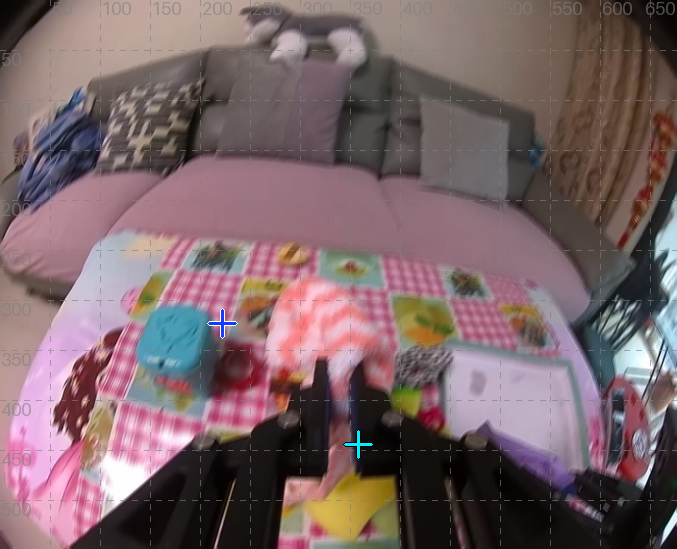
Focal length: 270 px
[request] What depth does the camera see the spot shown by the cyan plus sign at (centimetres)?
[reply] 6.7 cm
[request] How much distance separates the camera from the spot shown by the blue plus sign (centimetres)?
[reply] 36.2 cm
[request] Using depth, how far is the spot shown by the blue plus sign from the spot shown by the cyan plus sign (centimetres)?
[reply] 34.2 cm
